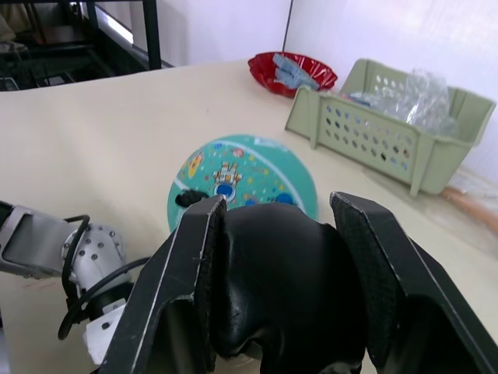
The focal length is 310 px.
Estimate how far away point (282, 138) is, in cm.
60.4
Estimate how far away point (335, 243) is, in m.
0.081
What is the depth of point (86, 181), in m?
0.466
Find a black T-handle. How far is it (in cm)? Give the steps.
Location: (273, 275)
Edge pixels: (218, 288), (360, 288)
Size in pixels = 360 - 218 = 142 px
True size: about 3.4 cm
Depth = focal length * true size / size in pixels = 310 * 3.4 / 142 = 7.4 cm
